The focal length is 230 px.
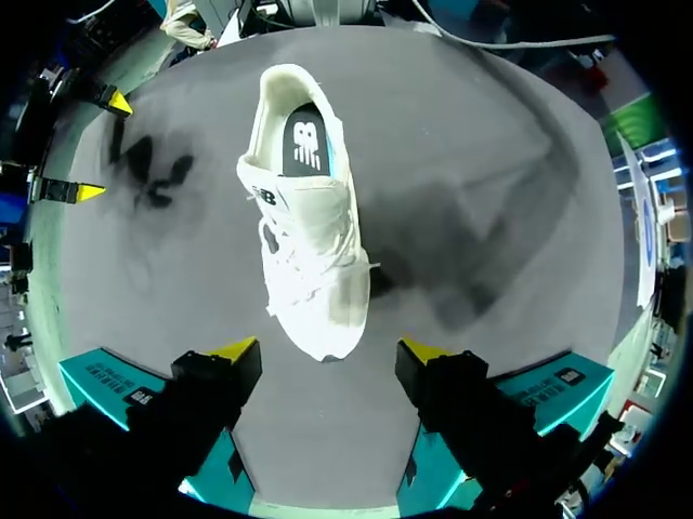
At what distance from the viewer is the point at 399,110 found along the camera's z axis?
0.254m

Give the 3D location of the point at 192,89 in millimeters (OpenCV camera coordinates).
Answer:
(-260, -301, 257)

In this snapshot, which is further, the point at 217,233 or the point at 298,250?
the point at 217,233

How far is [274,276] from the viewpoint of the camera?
20.3 cm

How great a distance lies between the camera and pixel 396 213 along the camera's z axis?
25.7 cm

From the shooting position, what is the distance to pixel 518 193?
25.2 cm

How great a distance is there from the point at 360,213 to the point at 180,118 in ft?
1.119

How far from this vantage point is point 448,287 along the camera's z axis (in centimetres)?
25.7

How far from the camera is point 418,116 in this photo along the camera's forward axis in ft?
0.831

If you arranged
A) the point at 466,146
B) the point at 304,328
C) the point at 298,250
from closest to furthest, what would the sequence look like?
1. the point at 298,250
2. the point at 304,328
3. the point at 466,146

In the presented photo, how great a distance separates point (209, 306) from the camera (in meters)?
0.263

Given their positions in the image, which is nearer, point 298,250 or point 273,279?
point 298,250

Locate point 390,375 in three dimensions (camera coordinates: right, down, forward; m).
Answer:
(0.065, 0.149, 0.259)

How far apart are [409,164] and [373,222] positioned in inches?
3.45

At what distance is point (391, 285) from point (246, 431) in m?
0.319

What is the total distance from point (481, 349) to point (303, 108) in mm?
374

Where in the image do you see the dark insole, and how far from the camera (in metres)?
(305,146), 0.213 metres

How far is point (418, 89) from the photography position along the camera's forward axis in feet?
0.826
